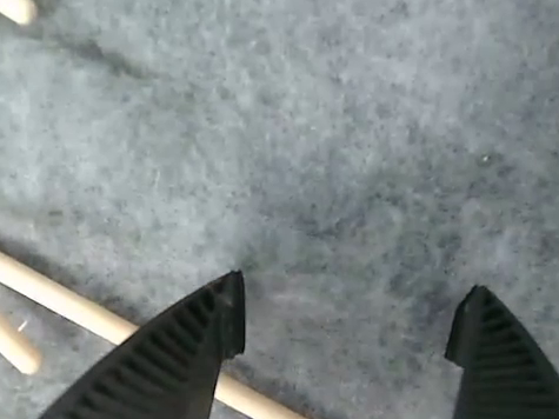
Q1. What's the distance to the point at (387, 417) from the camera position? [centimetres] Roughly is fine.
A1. 13 centimetres

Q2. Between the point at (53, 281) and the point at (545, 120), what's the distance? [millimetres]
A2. 120 millimetres

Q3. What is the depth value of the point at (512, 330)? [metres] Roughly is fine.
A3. 0.10 metres

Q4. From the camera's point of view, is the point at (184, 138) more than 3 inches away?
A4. yep

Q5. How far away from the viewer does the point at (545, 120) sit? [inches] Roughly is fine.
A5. 5 inches

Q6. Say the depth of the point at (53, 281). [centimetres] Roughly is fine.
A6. 13 centimetres

